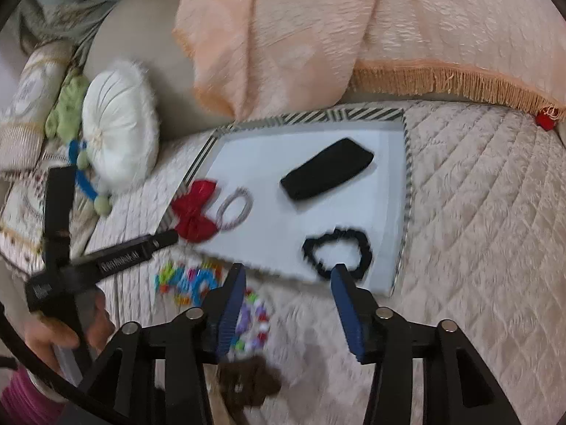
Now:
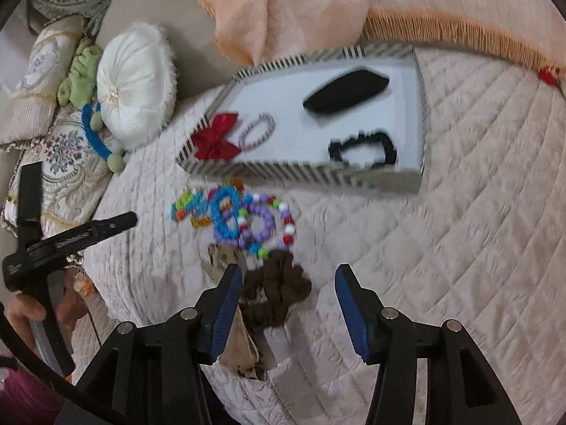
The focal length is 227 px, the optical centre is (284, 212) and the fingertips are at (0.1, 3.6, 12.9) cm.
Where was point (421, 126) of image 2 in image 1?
[402, 216]
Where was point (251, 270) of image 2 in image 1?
[230, 362]
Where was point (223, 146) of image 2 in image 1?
[201, 221]
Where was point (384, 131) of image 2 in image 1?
[361, 229]
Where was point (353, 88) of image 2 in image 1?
[334, 167]
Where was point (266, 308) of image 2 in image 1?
[243, 396]
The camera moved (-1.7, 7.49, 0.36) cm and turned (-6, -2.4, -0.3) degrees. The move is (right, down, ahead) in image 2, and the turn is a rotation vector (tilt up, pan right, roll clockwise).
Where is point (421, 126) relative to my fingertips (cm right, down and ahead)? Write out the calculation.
In image 1: (402, 216)
Lens distortion: too large to triangulate
Depth by eye ≈ 19.0 cm
Right of the camera ≈ 14.0 cm
Down from the camera ≈ -8.8 cm
Offset = (right, down, depth) − fingertips = (14.0, -8.8, 19.0) − (0.1, 3.6, 12.9) = (13.9, -12.4, 6.1) cm
If I closed now, would that point be between the fingertips? no
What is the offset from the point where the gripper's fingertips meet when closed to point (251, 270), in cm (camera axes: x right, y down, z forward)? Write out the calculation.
In image 1: (230, 362)
Lens distortion: too large to triangulate
Depth by eye ≈ 19.6 cm
Right of the camera ≈ -3.0 cm
Down from the camera ≈ 5.2 cm
Offset = (right, down, depth) − fingertips = (-3.0, 5.2, 19.6) − (0.1, 3.6, 12.9) = (-3.1, 1.6, 6.7) cm
If I closed now, would that point be between the fingertips? no
